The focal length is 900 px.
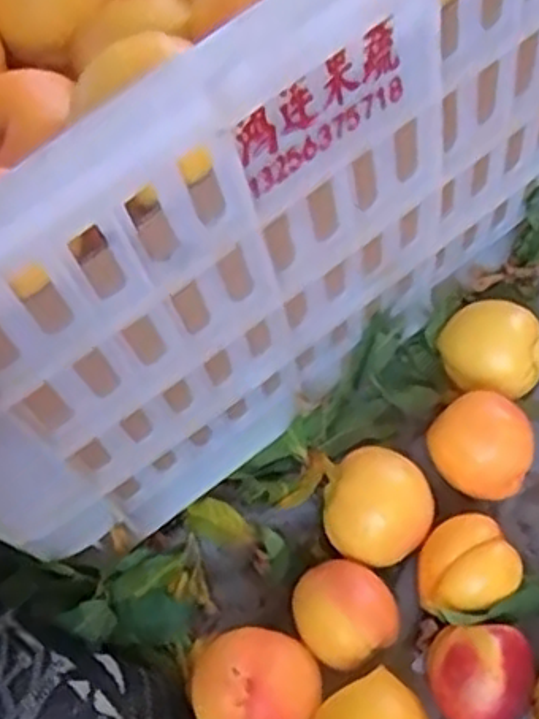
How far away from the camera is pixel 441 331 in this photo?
0.571 m

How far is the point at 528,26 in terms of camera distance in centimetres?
44.8

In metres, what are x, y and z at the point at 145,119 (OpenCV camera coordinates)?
(-0.044, -0.085, 0.330)

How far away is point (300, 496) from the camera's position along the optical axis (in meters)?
0.561

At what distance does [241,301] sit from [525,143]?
20.4 centimetres

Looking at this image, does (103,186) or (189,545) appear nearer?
(103,186)

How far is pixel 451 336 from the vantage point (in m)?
0.562

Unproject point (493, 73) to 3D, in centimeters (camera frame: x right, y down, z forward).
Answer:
(11.4, -14.4, 45.9)

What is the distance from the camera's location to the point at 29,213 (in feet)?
1.084

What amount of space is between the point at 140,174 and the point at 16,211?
50mm

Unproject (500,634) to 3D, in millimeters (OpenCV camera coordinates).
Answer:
(122, 146, 459)

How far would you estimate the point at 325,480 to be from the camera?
56.1 cm

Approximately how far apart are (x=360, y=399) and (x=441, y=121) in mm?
199

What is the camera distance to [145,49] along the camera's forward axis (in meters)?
0.379

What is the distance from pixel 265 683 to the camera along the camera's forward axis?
46.1 cm

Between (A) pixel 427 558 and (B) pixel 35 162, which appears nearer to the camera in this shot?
(B) pixel 35 162

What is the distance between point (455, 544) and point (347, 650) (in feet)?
0.283

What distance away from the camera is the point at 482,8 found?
415mm

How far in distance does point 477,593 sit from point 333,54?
292 mm

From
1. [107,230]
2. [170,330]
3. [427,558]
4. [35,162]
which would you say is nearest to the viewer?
[35,162]

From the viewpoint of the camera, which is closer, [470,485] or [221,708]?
[221,708]

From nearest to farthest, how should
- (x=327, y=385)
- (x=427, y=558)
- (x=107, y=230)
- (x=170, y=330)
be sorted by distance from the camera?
1. (x=107, y=230)
2. (x=170, y=330)
3. (x=427, y=558)
4. (x=327, y=385)

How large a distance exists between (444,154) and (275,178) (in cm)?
11.6
